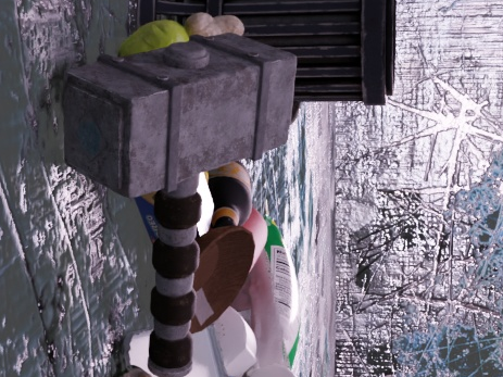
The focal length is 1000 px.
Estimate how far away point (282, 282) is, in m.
1.38
